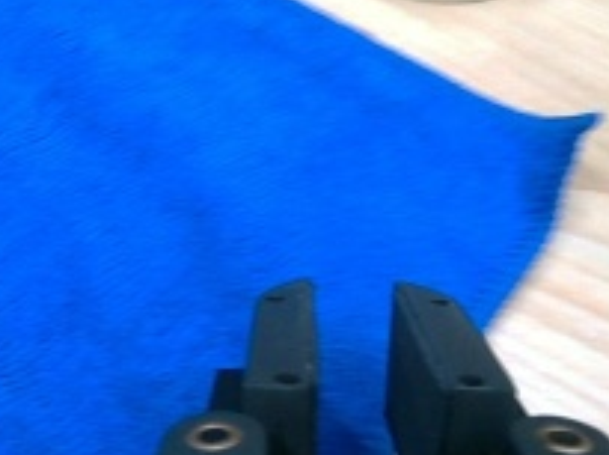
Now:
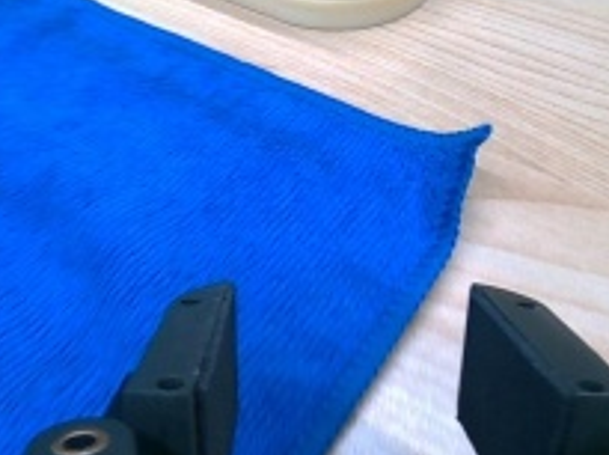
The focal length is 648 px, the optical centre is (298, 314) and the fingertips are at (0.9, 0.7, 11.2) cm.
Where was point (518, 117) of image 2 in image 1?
out of view
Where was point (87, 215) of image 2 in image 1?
[190, 162]
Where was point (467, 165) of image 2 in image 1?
[570, 151]
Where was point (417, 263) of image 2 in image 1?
[513, 244]
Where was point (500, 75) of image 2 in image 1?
[596, 66]
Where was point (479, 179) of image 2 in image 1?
[576, 169]
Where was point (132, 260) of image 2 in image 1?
[236, 210]
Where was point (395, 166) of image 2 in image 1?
[494, 145]
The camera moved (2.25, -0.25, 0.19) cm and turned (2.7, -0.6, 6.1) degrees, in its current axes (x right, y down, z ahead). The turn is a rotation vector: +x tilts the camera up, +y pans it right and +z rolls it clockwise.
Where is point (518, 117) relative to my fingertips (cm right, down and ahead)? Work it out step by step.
Match in image 1: out of view, so can't triangulate
Depth by eye: about 17.7 cm
Right of the camera = (x - centre x) * depth / focal length = (518 - 298) * 17.7 / 648 = 6.0 cm
Down from the camera = (y - centre y) * depth / focal length = (117 - 314) * 17.7 / 648 = -5.4 cm
Offset = (right, down, depth) - fingertips = (6.0, -5.4, 17.7) - (0.9, 0.7, 11.2) = (5.1, -6.1, 6.5) cm
Between the fingers? no
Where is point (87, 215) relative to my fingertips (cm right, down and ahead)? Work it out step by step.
Match in image 1: (190, 162)
Lens distortion: small
Without the rotation = (190, 162) rotated by (-2.7, 0.6, -6.1) degrees = (184, 206)
Shift in x = 184 - 87 = 97 px
Pixels from centre = 184 - 298 = -114 px
Depth = (focal length * move right - pixels from centre * move ahead) / shift = (648 * 2.25 - (-114) * 0.19) / 97 = (1458 - (-21.66)) / 97 = 1479.66 / 97 = 15.3 cm
Right of the camera = (x - centre x) * depth / focal length = (87 - 298) * 15.3 / 648 = -5.0 cm
Down from the camera = (y - centre y) * depth / focal length = (215 - 314) * 15.3 / 648 = -2.3 cm
Offset = (right, down, depth) - fingertips = (-5.0, -2.3, 15.3) - (0.9, 0.7, 11.2) = (-5.9, -3.0, 4.1) cm
Between the fingers? no
